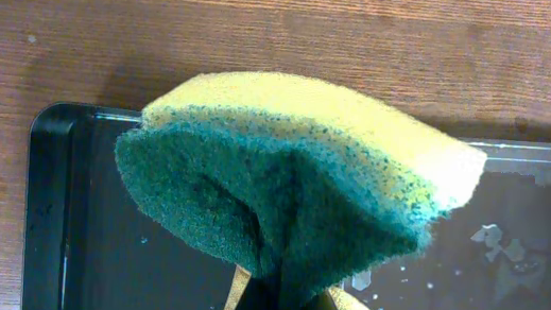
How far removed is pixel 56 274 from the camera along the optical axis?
0.898 feet

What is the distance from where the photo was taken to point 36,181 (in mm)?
244

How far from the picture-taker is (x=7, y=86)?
27.8 centimetres

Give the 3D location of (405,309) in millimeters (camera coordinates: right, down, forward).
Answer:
(107, 128, 278)

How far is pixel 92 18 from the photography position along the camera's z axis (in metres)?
0.273

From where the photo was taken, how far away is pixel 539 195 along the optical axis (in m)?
0.269

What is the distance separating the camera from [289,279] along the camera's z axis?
0.079 m

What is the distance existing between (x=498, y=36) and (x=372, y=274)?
0.708 ft

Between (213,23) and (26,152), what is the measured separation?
0.593 feet

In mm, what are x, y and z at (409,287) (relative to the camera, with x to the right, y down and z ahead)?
(110, 109, 276)

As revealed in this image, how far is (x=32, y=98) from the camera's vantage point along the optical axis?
278mm

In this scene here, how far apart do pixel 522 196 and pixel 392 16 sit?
7.09 inches

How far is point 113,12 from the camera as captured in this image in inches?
10.71

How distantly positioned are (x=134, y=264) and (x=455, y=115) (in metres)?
0.285

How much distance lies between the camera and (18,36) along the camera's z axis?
0.276 metres

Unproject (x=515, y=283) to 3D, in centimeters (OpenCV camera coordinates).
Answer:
(19.9, 10.7, 27.3)

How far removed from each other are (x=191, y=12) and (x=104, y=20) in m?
0.068

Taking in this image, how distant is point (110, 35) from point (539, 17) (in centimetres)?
33.8
